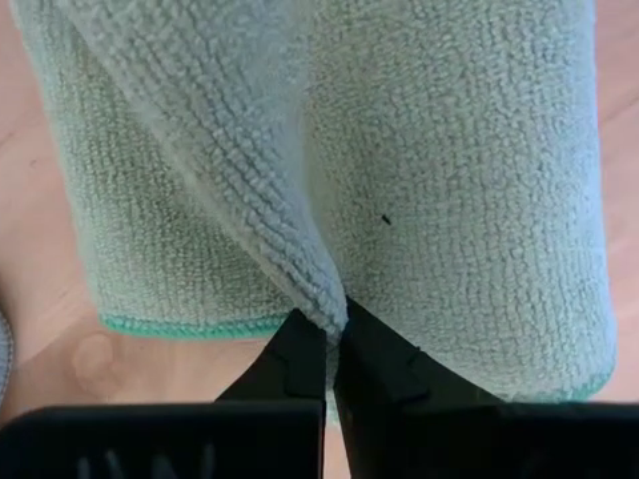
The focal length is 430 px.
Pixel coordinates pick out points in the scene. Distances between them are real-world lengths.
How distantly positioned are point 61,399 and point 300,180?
100 millimetres

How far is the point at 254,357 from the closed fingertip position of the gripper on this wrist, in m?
0.036

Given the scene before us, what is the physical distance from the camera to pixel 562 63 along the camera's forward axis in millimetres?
119

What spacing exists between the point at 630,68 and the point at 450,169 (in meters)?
0.064

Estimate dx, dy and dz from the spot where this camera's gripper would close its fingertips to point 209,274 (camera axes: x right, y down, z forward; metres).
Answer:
(-0.031, -0.010, 0.008)

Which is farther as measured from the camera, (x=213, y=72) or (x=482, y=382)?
(x=482, y=382)

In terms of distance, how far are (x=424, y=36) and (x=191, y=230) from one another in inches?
3.14

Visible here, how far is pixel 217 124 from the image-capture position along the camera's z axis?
0.323 ft

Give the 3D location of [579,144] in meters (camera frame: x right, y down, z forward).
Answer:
(0.071, -0.026, 0.125)

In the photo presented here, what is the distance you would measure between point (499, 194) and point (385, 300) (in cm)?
4.2

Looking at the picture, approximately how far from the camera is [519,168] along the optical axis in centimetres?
12.1

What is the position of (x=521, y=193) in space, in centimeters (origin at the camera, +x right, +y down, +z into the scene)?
(5.4, -1.2, 12.2)

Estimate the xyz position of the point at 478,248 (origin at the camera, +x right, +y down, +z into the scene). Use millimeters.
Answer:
(44, 2, 123)

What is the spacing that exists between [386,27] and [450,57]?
18 millimetres

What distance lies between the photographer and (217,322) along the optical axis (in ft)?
0.397

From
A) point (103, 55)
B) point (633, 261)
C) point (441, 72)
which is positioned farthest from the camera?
point (633, 261)

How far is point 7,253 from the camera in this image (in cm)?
11.3

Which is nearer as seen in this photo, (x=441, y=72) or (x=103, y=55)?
(x=103, y=55)

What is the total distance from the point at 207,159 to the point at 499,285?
8.7 cm

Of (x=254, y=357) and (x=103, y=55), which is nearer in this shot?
(x=103, y=55)

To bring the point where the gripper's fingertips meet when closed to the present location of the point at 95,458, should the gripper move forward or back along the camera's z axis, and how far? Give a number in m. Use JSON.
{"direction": "back", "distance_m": 0.076}

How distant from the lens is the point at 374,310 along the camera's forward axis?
127 millimetres

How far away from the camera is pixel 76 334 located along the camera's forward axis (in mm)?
122

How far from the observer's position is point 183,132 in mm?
97

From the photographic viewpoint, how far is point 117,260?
11.5 centimetres

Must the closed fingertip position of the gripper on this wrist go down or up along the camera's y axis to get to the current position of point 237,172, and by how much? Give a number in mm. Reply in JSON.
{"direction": "up", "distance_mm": 36}

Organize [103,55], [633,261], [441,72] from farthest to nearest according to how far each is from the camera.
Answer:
[633,261] > [441,72] > [103,55]
